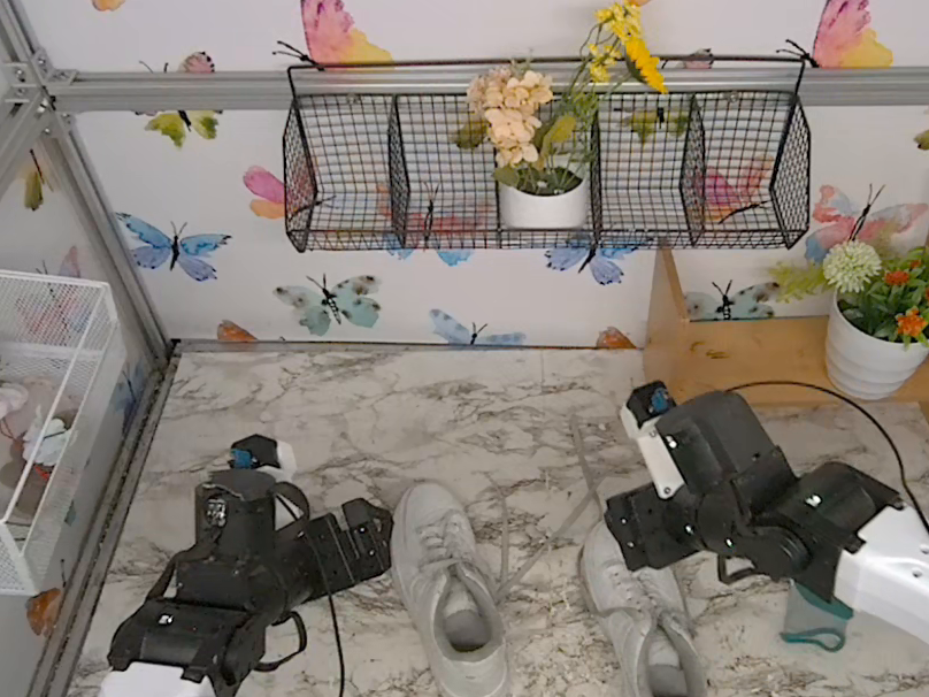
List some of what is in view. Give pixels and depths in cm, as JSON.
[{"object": "white pot orange flowers", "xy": [887, 309], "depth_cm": 99.9}, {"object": "white wire mesh basket", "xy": [9, 383], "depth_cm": 76.6}]
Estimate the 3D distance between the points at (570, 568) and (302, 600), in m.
0.38
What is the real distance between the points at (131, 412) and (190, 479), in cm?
20.0
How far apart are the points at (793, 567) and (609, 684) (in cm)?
41.4
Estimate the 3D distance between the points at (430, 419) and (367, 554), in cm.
43.8
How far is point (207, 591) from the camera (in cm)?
60.9
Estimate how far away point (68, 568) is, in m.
1.05
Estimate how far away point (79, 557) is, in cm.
107.4
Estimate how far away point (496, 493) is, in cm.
107.2
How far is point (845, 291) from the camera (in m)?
1.02
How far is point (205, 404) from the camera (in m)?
1.17
